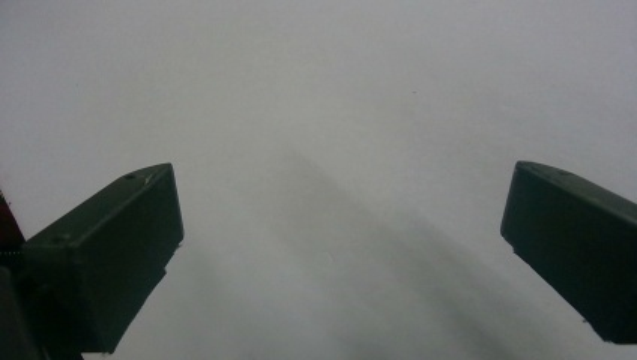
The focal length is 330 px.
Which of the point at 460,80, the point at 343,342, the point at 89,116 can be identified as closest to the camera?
the point at 343,342

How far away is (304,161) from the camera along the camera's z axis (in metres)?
0.161

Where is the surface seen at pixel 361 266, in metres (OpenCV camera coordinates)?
(0.018, 0.036, 0.136)

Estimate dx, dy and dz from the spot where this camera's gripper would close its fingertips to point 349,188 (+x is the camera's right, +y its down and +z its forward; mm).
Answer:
(6, -3, 38)

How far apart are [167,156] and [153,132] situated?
21 mm

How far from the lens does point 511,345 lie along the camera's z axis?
4.49 inches

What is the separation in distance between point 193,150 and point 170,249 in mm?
106

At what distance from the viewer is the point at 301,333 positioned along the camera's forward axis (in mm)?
130

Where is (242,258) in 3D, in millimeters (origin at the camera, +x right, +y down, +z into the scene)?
(-34, 36, 147)

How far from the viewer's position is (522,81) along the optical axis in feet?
0.505

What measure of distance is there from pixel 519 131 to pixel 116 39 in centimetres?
26.1

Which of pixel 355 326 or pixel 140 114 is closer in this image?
pixel 355 326

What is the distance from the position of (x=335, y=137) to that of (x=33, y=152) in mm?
191

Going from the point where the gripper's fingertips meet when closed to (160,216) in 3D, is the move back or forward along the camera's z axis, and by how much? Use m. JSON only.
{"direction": "back", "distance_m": 0.035}

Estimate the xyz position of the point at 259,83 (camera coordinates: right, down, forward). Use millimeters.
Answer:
(-34, -55, 187)

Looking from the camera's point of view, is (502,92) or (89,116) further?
(89,116)

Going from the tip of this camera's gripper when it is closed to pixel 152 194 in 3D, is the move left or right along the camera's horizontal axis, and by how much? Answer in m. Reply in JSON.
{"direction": "left", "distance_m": 0.047}

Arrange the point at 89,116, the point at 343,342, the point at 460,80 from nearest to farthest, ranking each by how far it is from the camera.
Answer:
the point at 343,342 → the point at 460,80 → the point at 89,116

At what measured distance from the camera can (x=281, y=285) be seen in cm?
13.9

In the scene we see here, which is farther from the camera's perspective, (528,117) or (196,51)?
(196,51)

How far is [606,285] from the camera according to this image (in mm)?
64

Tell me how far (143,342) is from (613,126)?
0.727 feet

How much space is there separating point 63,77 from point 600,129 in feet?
1.034

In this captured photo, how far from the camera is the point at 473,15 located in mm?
175

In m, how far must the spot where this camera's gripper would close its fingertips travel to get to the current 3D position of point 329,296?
0.046

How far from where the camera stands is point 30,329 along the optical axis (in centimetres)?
5.2

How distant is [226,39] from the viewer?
207 mm
